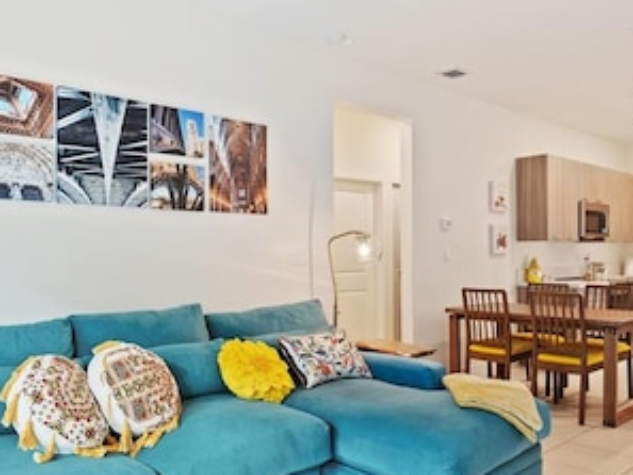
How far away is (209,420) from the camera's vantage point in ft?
7.76

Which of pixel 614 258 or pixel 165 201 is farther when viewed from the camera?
pixel 614 258

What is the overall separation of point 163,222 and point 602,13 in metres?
3.10

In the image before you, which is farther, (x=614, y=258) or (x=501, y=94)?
(x=614, y=258)

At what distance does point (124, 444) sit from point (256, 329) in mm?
1266

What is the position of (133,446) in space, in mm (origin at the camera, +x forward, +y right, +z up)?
(2177, -727, -822)

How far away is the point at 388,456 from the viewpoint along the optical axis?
2.32m

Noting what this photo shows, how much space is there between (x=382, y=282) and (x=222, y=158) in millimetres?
2786

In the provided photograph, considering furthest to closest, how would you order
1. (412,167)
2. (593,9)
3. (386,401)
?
(412,167)
(593,9)
(386,401)

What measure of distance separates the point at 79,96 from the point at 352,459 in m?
2.29

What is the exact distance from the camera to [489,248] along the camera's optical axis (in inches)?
246

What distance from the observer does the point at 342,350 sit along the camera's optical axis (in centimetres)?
324

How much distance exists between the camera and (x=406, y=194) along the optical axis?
532 centimetres

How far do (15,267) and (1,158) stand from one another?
0.54m

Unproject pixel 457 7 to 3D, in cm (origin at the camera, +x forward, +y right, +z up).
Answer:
(388, 84, 142)

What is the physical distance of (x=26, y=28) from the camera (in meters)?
2.90

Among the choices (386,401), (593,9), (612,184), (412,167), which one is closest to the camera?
(386,401)

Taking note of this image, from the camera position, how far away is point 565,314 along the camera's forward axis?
439cm

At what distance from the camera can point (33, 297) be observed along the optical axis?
285 centimetres

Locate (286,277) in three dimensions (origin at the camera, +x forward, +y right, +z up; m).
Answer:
(4.14, -0.24, -0.30)

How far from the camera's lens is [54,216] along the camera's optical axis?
2931 mm

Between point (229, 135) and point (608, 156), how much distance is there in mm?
6526

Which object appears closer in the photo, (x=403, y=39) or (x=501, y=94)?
(x=403, y=39)
